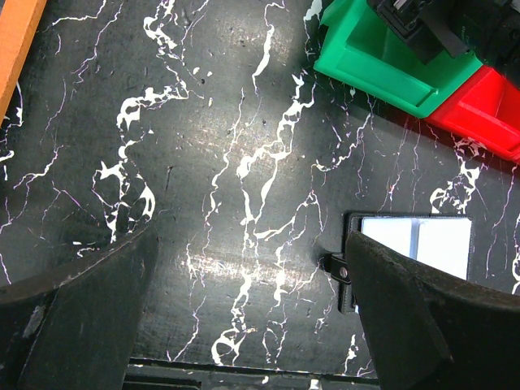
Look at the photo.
1. How far forward of the tool tip is the green bin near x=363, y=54, along the tool axis (m)?
0.173 m.
2. Does the extended centerline of the gripper come within 0.04 m of the green bin?
No.
